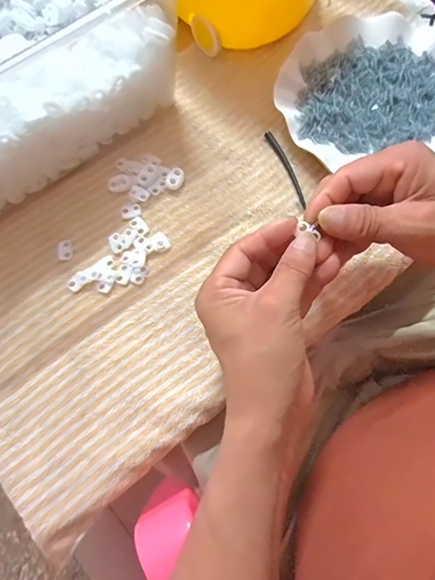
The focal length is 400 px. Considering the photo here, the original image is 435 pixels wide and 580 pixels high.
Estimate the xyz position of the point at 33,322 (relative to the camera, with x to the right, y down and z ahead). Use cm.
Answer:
(-15.7, 2.8, 33.8)

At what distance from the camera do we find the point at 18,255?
35.8 cm

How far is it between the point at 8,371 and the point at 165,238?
171 mm

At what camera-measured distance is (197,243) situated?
35.6 centimetres

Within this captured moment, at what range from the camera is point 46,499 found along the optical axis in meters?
0.304

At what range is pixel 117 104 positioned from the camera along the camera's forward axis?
1.079 feet

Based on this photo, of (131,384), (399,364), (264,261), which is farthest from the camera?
(399,364)

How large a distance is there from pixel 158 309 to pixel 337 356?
0.166 metres

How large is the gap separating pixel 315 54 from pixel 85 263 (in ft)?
0.994

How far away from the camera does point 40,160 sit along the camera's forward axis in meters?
0.328

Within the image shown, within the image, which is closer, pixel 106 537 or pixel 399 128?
pixel 399 128

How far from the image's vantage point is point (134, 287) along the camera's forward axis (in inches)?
13.59

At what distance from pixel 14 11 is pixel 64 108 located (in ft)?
0.458

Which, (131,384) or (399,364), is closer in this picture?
(131,384)

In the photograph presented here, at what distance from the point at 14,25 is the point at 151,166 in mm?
171

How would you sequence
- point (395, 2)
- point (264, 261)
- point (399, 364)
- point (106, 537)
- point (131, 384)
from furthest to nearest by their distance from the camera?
point (106, 537)
point (395, 2)
point (399, 364)
point (131, 384)
point (264, 261)

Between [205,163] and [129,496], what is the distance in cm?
71.7

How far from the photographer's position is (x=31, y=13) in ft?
1.168

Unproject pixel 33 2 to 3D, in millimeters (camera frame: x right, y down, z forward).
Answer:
(-165, -258, 355)

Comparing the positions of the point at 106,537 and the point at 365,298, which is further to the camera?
the point at 106,537

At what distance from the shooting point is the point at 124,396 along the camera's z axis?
0.320 metres

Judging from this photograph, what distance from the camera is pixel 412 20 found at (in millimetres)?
412

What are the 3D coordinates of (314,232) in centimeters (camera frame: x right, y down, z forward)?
(6.6, -3.9, 27.0)
